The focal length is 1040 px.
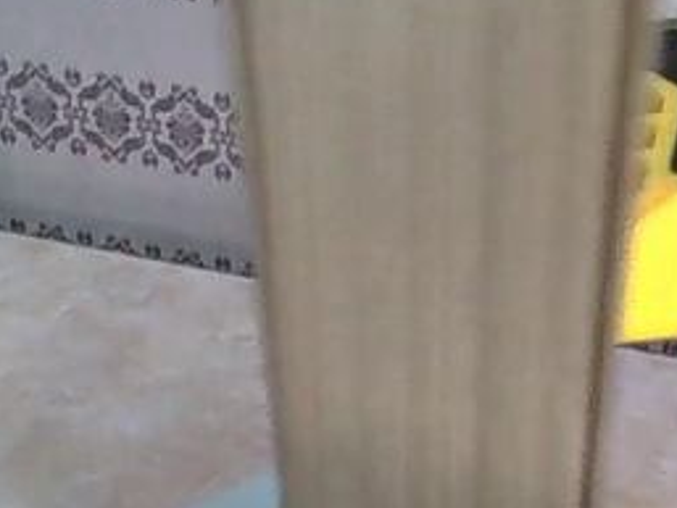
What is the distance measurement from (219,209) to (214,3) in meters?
0.157

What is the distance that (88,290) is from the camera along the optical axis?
2.396ft

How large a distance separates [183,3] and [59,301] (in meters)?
0.228

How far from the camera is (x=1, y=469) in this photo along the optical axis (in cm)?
55.5

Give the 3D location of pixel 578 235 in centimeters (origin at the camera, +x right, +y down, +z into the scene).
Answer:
(0.9, -0.1, 3.8)

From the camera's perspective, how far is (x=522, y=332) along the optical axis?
0.127 ft

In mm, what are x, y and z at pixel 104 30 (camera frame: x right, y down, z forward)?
(-169, -161, 794)

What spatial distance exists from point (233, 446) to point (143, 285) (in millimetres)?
194

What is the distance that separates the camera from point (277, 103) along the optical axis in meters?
0.038

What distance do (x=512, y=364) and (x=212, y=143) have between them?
2.552 feet

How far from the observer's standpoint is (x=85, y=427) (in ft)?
1.939

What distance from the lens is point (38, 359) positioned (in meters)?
0.651

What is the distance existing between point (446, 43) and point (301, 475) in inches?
0.70

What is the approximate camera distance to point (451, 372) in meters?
0.040

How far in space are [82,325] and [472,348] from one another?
0.674 meters

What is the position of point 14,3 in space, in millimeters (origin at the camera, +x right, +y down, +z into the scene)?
(-236, -182, 807)

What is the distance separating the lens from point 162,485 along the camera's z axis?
54.7cm

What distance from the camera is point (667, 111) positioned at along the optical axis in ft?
0.660
